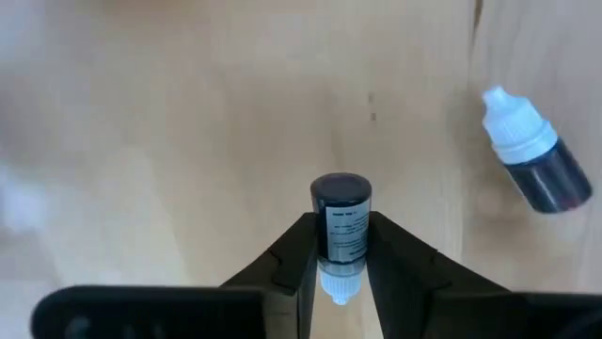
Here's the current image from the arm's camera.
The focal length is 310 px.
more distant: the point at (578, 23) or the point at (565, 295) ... the point at (578, 23)
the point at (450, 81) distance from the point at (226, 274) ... 0.138m
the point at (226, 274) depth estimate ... 0.161m
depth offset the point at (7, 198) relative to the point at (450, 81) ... 0.059m
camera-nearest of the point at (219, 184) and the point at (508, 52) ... the point at (508, 52)
